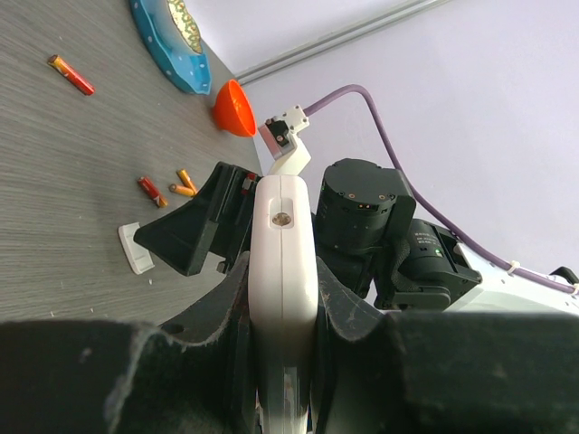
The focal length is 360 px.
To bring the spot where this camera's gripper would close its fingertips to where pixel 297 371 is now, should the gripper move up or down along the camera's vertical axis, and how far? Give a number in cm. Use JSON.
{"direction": "down", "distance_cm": 2.1}

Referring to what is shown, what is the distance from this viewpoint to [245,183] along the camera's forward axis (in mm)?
306

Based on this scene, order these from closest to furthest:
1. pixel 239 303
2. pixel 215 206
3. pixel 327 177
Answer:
pixel 239 303 → pixel 327 177 → pixel 215 206

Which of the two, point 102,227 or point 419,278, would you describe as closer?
point 419,278

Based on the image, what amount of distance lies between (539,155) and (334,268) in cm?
74.8

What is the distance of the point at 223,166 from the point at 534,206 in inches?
30.38

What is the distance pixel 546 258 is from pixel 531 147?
0.820 feet

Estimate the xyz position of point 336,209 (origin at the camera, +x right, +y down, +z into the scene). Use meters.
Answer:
(0.033, -0.007, 0.258)

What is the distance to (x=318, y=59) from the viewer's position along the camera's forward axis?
0.951 m

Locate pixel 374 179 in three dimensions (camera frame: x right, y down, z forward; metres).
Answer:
(0.063, -0.030, 0.268)

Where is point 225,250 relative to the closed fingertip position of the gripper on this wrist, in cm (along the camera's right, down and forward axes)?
(-5.6, 1.0, 17.6)

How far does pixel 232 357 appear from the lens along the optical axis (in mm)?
82

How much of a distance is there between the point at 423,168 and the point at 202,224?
2.265 ft

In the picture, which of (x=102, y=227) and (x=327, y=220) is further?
(x=102, y=227)

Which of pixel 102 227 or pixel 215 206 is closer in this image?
pixel 215 206

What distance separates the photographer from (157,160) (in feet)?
1.451

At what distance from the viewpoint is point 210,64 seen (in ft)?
2.548

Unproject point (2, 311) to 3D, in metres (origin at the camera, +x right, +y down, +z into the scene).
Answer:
(-0.177, 0.057, 0.216)

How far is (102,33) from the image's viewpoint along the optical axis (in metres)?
0.409

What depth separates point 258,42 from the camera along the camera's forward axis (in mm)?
889

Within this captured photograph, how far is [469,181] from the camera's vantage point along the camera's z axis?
2.690 ft

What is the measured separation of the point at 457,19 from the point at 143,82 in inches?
31.79

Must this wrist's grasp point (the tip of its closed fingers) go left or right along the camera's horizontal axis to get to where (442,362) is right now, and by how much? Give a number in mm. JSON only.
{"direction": "right", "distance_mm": 18}

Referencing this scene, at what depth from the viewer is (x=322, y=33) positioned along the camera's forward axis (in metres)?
0.924

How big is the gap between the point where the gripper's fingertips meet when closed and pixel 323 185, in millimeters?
129

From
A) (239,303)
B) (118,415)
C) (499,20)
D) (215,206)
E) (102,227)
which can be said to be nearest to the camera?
(118,415)

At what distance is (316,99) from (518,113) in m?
0.483
